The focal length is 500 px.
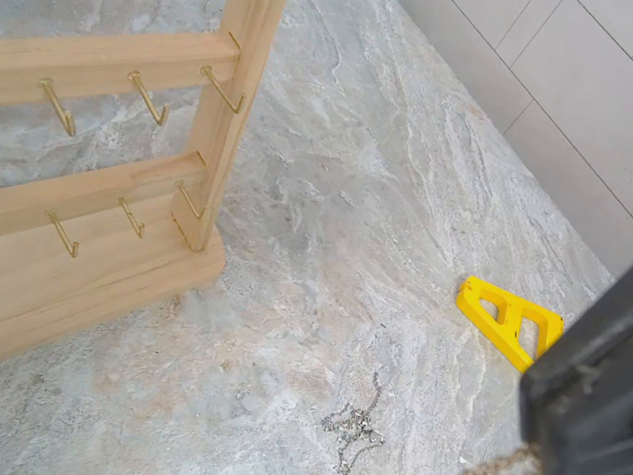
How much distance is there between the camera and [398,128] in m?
0.61

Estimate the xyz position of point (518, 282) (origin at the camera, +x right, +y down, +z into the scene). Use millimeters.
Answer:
(233, 50, 546)

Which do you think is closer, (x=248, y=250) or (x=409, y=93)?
(x=248, y=250)

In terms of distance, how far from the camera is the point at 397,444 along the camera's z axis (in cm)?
38.4

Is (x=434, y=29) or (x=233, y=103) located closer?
(x=233, y=103)

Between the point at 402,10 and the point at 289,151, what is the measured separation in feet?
1.32

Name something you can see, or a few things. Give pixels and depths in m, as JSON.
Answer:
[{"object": "jewelry display stand", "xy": [12, 69], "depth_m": 0.216}]

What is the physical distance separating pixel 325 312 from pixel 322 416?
84mm

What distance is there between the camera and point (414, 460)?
0.38 meters

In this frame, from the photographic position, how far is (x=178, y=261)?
1.279 feet

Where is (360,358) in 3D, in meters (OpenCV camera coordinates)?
(0.039, 0.098, 0.416)

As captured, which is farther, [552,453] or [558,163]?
[558,163]

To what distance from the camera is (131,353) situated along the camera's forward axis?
35.2 centimetres

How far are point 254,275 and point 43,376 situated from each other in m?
0.16

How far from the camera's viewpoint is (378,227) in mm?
508

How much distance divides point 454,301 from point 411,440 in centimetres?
15.1

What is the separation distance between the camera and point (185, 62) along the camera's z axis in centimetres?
26.2

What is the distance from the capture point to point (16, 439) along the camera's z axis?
0.30 m
